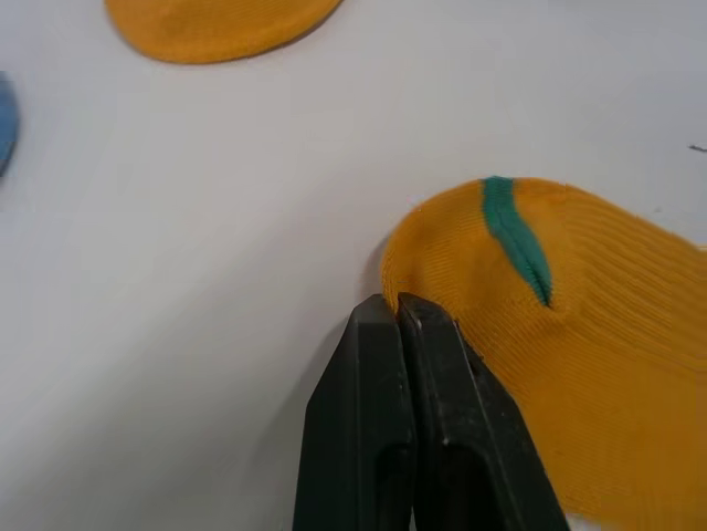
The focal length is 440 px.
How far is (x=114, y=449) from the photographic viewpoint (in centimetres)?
8.3

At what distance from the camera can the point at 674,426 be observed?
0.306ft

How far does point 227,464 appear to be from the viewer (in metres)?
0.084

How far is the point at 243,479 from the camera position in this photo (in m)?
0.083

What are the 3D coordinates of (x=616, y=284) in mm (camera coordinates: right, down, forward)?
(65, 5, 106)

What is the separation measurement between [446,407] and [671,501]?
0.062 m

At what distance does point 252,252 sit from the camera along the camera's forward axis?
0.109 meters

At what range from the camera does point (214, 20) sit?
151 mm

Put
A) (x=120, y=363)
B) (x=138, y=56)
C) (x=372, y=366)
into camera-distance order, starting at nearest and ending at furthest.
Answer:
(x=372, y=366)
(x=120, y=363)
(x=138, y=56)

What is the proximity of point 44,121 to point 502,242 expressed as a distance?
134 millimetres

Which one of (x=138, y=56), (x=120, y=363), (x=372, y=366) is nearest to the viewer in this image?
(x=372, y=366)

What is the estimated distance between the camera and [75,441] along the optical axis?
0.273 feet

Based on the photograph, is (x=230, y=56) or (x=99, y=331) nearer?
(x=99, y=331)

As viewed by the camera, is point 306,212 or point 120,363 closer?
point 120,363

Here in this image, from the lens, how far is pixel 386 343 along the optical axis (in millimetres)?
72

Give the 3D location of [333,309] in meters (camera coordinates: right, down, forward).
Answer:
(-0.004, 0.011, 0.102)

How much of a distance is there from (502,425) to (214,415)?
5.7 cm

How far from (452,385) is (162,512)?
0.058 meters

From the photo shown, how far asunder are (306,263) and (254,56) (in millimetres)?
89

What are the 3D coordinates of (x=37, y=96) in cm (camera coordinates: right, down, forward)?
(-9.6, -5.1, 13.2)

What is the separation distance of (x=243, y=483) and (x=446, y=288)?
6.0 centimetres

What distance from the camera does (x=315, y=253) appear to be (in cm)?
10.9
